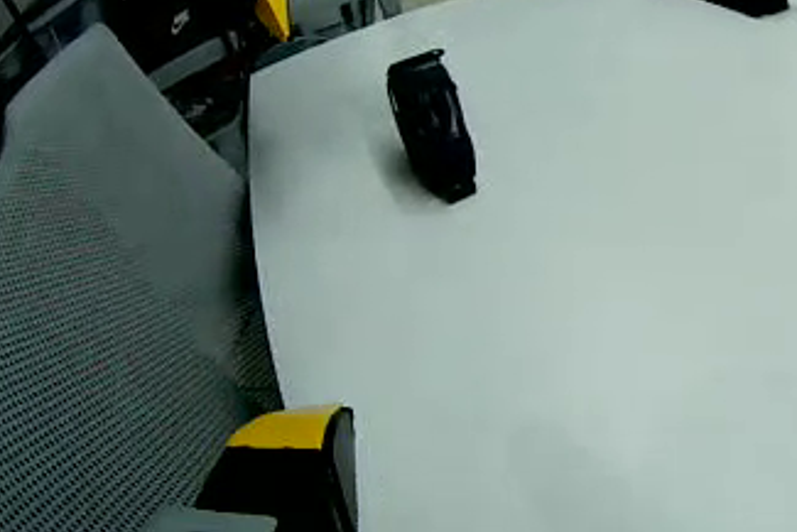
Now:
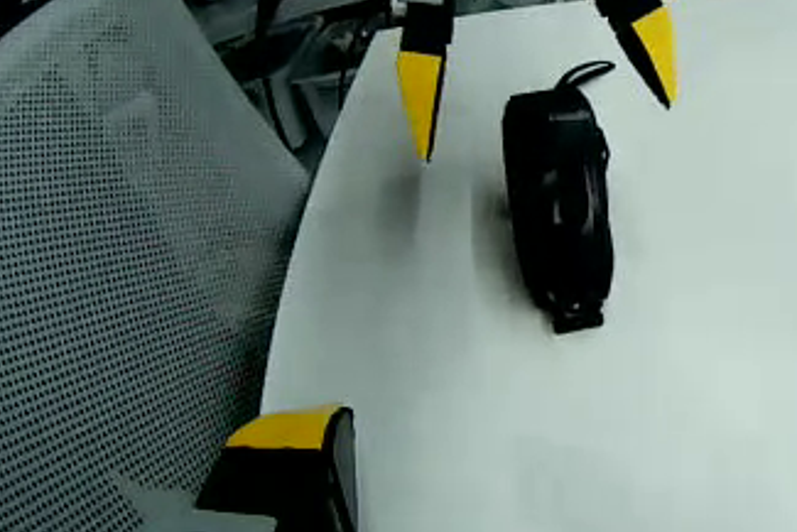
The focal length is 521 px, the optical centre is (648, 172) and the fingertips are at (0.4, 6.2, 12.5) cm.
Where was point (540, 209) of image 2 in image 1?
[422, 118]
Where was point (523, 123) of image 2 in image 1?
[399, 78]
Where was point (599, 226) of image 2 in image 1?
[460, 127]
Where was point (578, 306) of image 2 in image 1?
[458, 181]
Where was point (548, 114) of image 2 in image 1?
[414, 67]
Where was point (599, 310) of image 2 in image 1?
[472, 180]
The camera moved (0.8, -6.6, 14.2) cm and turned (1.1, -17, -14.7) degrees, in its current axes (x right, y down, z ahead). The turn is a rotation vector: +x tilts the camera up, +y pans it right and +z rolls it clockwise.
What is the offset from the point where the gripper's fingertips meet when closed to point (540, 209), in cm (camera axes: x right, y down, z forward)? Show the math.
Same point in image 1: (422, 118)
Lens distortion: too large to triangulate
Depth ≈ 21.4 cm
Right of the camera = (x - centre x) * depth / focal length = (540 - 648) * 21.4 / 521 = -4.4 cm
Down from the camera = (y - centre y) * depth / focal length = (209 - 172) * 21.4 / 521 = 1.5 cm
From the fingertips = (right, down, depth) - fingertips = (-4.4, 1.5, 21.4) - (0.4, 6.2, 12.5) = (-4.8, -4.7, 8.9) cm
Would the fingertips close on that exact spot? no
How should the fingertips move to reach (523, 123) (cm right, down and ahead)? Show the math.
Same point in image 1: (399, 78)
Lens distortion: too large to triangulate
Depth ≈ 21.9 cm
Right of the camera ≈ -5.4 cm
Down from the camera ≈ -2.1 cm
From the fingertips = (right, down, depth) - fingertips = (-5.4, -2.1, 21.9) - (0.4, 6.2, 12.5) = (-5.8, -8.3, 9.4) cm
Would the fingertips close on that exact spot? no
